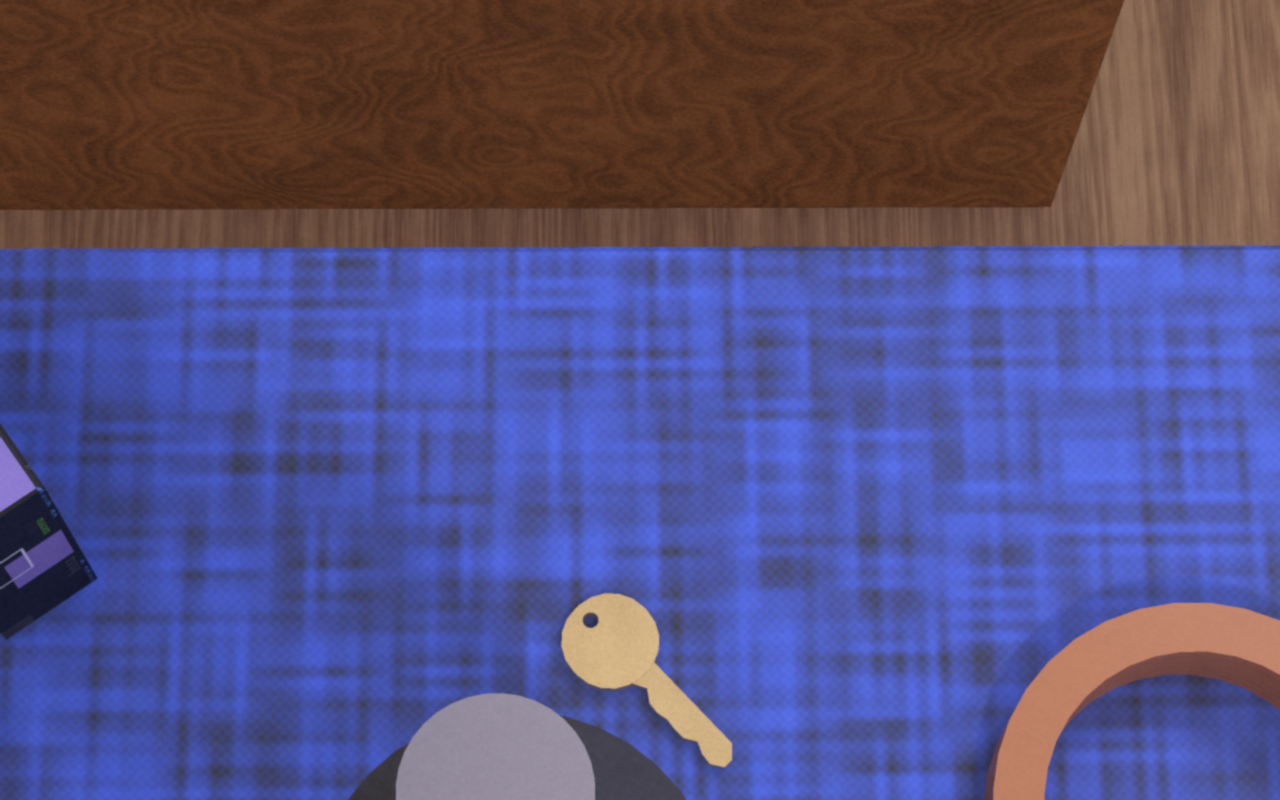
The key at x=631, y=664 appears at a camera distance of 795 mm.
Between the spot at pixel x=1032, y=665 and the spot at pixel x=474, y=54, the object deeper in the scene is the spot at pixel x=474, y=54.
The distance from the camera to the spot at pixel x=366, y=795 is 591 mm.
